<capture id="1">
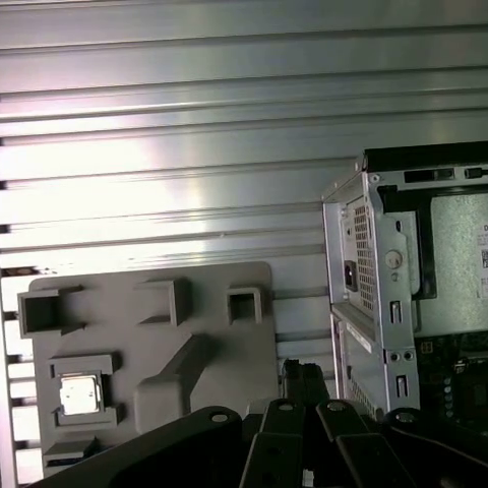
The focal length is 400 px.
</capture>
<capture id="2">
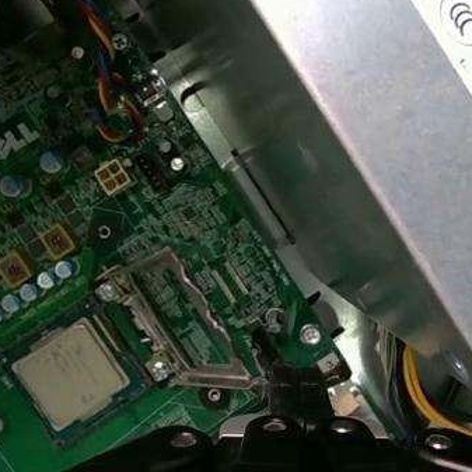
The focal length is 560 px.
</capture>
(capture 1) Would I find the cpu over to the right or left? left
